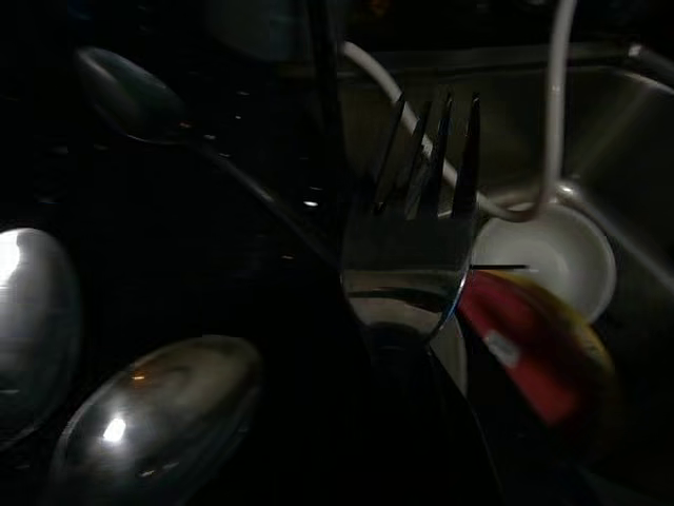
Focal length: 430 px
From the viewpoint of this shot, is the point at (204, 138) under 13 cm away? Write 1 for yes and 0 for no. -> 0
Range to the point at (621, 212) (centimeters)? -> approx. 55.4 cm
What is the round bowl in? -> The bowl is in the metal sink.
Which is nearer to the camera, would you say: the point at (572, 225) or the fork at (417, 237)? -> the fork at (417, 237)
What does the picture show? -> A dimly lit view of a fork and three spoons against a dark surface, beside a metal sink holding a bowl, with a red and yellow item and a curved cord or hose nearby.
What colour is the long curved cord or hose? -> It is white.
